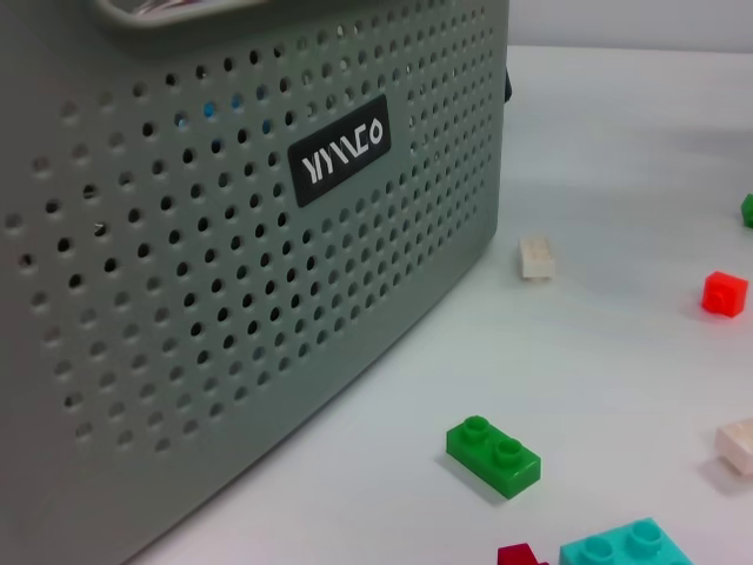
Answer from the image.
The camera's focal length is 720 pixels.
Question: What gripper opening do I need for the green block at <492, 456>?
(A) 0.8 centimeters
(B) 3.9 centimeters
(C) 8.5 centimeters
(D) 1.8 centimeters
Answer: (D) 1.8 centimeters

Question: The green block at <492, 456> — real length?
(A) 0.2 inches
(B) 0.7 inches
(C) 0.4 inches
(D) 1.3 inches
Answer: (D) 1.3 inches

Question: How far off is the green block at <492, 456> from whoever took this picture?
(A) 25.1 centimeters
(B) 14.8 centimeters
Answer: (A) 25.1 centimeters

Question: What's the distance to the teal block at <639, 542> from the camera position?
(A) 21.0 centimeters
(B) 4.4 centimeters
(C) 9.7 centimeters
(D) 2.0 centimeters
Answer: (A) 21.0 centimeters

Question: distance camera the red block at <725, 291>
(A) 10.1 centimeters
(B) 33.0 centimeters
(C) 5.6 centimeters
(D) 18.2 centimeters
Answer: (B) 33.0 centimeters

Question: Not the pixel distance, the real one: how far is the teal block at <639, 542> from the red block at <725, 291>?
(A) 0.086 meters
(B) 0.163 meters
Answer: (B) 0.163 meters

